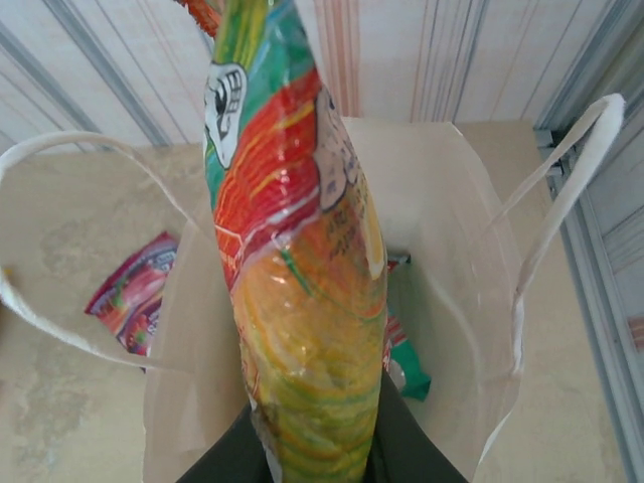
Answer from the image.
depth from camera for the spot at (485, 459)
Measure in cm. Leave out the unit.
37.5

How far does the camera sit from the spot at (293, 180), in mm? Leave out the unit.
60

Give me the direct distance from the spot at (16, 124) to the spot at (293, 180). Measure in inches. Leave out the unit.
25.2

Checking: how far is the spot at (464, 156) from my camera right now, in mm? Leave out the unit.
225

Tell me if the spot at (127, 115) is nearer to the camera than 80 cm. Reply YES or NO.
YES

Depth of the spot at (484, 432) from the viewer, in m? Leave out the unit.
0.173

